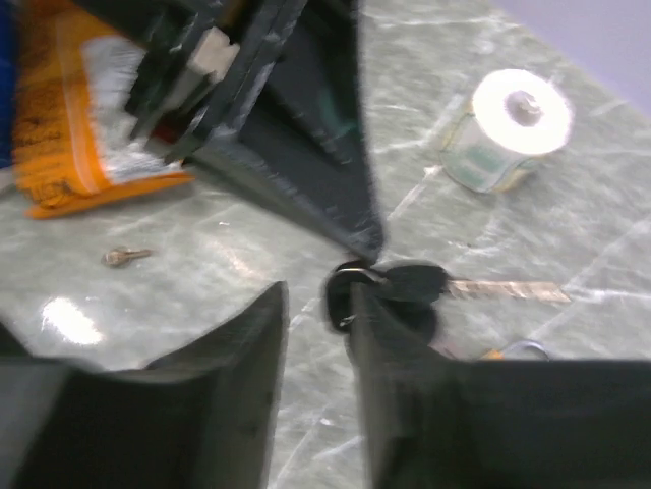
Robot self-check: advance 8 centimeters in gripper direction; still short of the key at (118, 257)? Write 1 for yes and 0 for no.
1
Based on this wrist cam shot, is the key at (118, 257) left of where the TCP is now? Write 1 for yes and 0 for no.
1
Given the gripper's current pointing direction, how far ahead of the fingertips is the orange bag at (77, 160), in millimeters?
210 millimeters.
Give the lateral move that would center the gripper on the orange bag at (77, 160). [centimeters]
23.3 centimeters to the left.
